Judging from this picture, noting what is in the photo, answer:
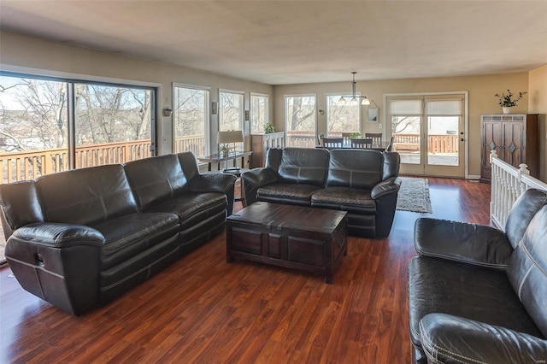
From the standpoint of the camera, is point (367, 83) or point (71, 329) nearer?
point (71, 329)

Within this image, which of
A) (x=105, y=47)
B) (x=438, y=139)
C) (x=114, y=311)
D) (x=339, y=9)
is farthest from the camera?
(x=438, y=139)

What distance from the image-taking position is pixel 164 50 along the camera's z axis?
479 cm

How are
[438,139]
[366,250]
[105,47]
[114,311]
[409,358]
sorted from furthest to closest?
[438,139]
[105,47]
[366,250]
[114,311]
[409,358]

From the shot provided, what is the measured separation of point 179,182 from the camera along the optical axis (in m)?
4.44

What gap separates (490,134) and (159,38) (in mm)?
7072

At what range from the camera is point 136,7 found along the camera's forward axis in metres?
2.98

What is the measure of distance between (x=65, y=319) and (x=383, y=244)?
3.18 meters

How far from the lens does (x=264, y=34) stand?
395 cm

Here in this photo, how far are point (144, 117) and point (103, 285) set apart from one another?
370 centimetres

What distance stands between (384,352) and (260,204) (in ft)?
7.08

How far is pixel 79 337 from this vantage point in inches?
90.8

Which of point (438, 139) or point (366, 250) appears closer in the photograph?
point (366, 250)

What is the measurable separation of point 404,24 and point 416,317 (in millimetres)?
3087

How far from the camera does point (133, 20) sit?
3.38 m

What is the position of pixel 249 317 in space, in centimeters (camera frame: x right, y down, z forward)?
(-18, 100, 254)

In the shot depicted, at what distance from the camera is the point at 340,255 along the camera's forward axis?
3.35 metres

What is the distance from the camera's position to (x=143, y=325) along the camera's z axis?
245cm

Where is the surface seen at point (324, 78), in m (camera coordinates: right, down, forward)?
(1.21, -2.47, 8.23)

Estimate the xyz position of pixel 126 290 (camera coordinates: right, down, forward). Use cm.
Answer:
(-123, 90, 289)

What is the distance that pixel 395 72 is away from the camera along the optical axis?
730 centimetres

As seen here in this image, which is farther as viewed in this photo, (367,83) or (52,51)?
(367,83)

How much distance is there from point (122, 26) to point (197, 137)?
11.6 ft
